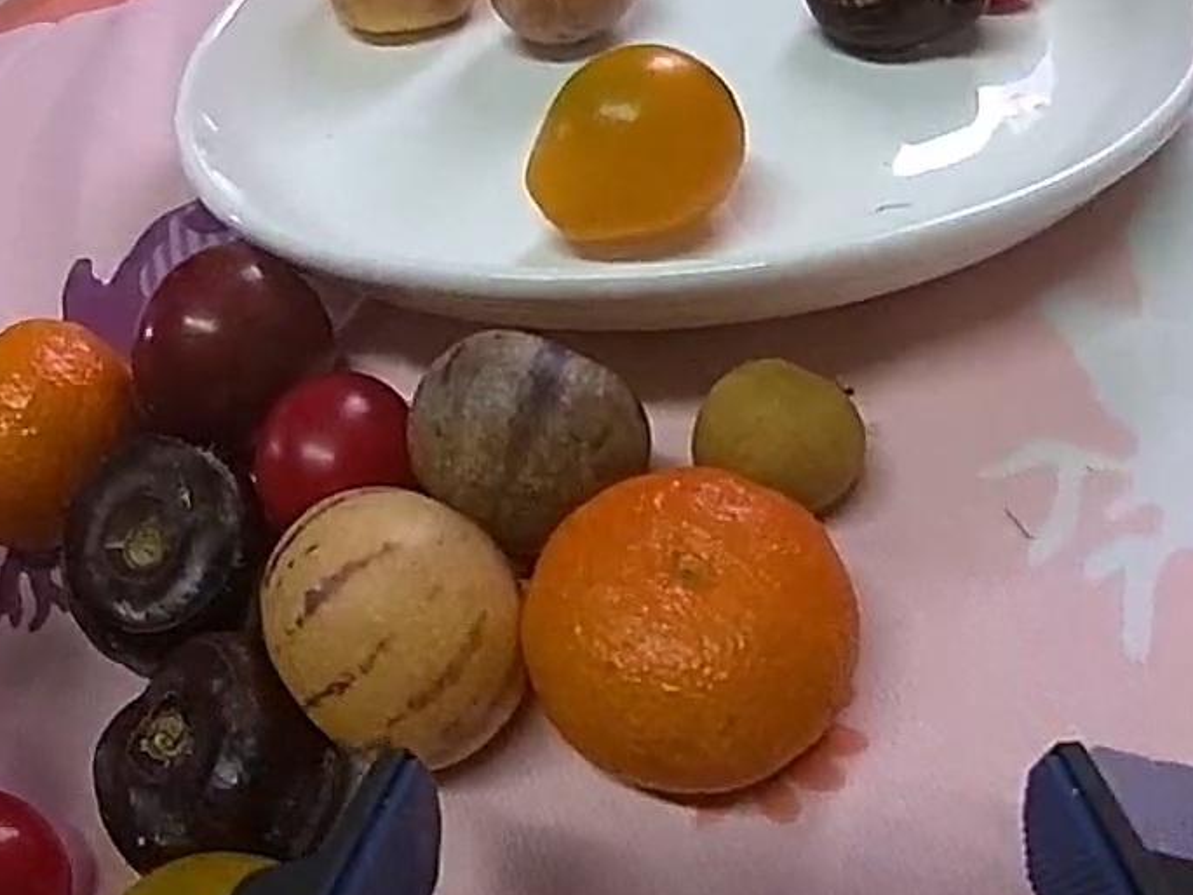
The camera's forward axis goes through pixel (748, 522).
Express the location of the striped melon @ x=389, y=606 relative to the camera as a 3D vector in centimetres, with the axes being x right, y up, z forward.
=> (-4.5, -1.5, 13.1)
